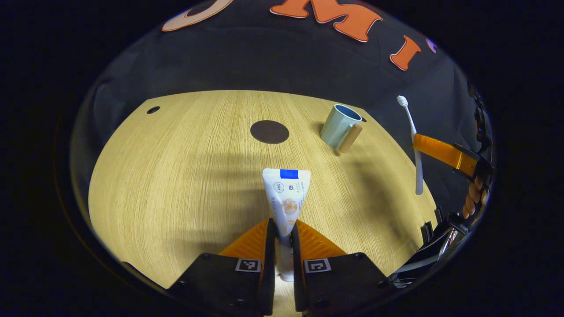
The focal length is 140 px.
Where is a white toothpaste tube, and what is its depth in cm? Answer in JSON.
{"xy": [286, 198], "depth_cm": 10.5}
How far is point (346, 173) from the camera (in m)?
0.337
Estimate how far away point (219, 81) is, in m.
0.432
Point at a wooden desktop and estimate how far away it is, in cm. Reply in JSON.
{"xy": [185, 176], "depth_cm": 24.0}
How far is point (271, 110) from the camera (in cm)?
46.2
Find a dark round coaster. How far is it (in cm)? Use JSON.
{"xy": [269, 131], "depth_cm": 38.0}
